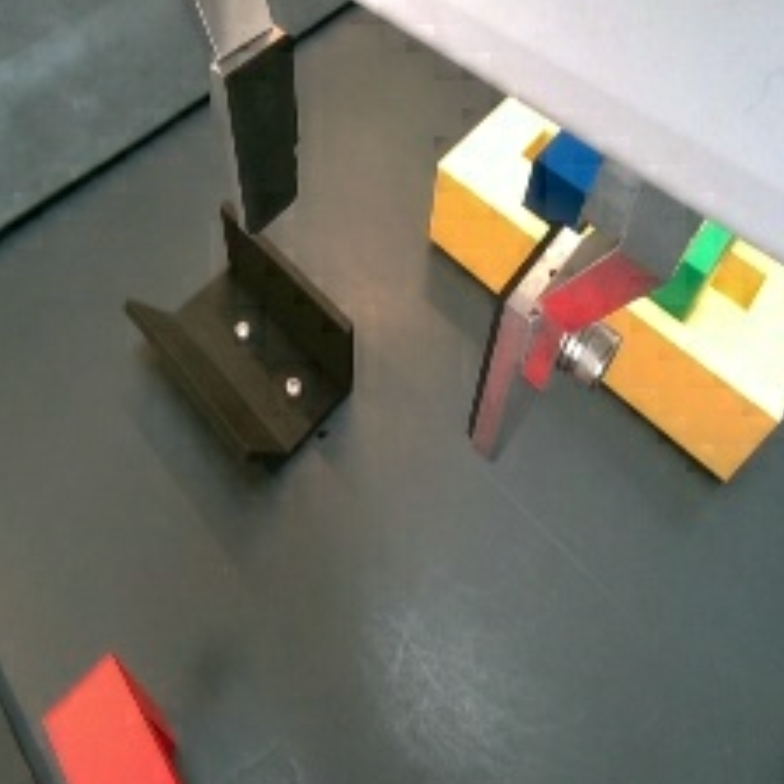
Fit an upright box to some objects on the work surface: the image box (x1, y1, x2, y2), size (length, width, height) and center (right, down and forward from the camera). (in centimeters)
- black metal bracket: [126, 206, 354, 462], [11.9, 8.7, 4.7], [-9.6, -1.8, 34.0] cm

